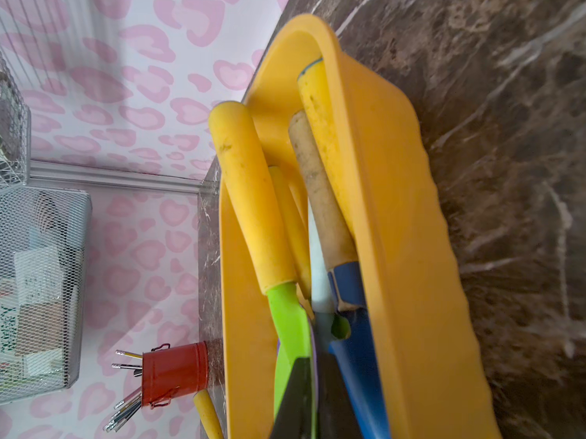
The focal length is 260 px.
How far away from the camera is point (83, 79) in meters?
0.414

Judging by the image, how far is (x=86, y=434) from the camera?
1.833 ft

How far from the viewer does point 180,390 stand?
0.525 m

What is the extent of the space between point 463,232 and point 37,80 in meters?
0.577

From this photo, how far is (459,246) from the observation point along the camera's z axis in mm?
112

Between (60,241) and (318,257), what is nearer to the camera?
(318,257)

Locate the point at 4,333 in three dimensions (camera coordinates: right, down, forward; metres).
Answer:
(-0.504, 0.187, 0.488)

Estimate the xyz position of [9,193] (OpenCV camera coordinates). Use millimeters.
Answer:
(-526, -45, 523)

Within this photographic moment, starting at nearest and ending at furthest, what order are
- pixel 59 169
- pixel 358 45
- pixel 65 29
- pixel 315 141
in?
pixel 315 141 → pixel 358 45 → pixel 65 29 → pixel 59 169

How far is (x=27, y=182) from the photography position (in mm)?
384

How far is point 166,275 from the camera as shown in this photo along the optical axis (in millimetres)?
690

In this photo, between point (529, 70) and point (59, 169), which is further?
point (59, 169)

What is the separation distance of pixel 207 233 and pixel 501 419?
574mm

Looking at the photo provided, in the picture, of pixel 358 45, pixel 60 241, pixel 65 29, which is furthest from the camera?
pixel 60 241

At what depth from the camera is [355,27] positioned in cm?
18.0

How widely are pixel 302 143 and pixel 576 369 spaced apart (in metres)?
0.138

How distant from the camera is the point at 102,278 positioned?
633 mm

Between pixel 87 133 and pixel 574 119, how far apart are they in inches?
26.72

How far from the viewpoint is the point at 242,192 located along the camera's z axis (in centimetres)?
13.5

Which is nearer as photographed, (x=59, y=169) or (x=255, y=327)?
(x=255, y=327)

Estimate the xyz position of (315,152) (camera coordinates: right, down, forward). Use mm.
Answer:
(13, -34, 141)

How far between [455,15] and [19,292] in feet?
2.352

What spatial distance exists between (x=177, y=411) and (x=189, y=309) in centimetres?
21.8
